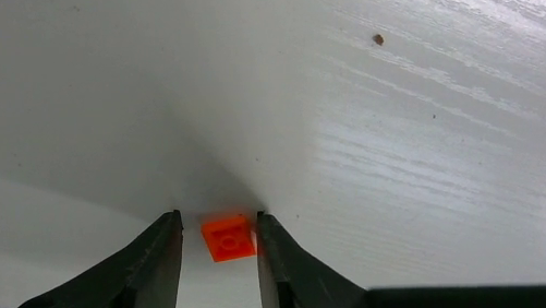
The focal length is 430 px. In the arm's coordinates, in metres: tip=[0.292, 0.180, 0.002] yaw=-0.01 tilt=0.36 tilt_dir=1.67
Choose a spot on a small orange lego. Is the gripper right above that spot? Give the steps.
Small orange lego: pixel (227, 237)
Going straight down, the gripper lands at: (218, 223)
Offset right in the image ≈ 0.004 m
Offset up in the image ≈ -0.003 m
Image right, in the arm's axes = (cos(yaw), sin(yaw)) = (cos(-0.01), sin(-0.01)) = (1.000, -0.010)
Image up, in the arm's axes = (-sin(yaw), cos(yaw)) = (0.010, 1.000)
Move = offset right * image right + offset up * image up = 0.004 * (1.000, -0.010) + (-0.003) * (0.010, 1.000) = (0.004, -0.003) m
Target = tip + move = (0.292, 0.180) + (0.004, -0.003) = (0.296, 0.177) m
Distance to move = sqrt(0.004^2 + (-0.003)^2) = 0.005 m
Lined up (within 0.02 m)? 0.005 < 0.02, so yes
